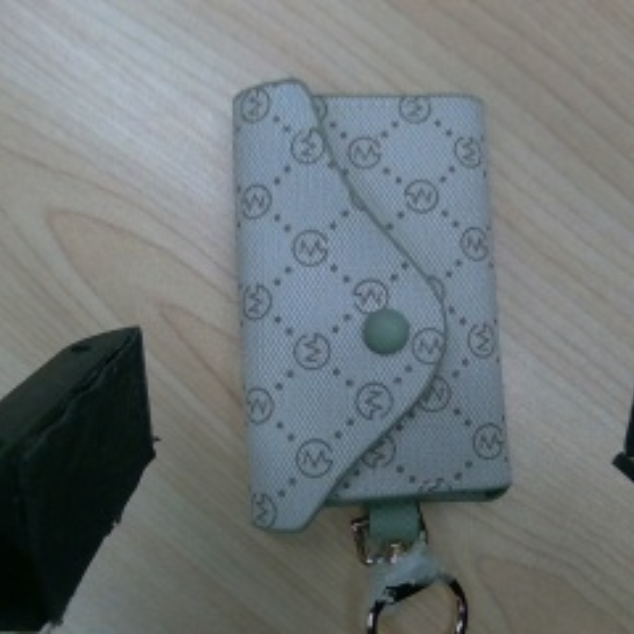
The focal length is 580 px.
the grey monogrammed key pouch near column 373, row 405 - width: 62 mm.
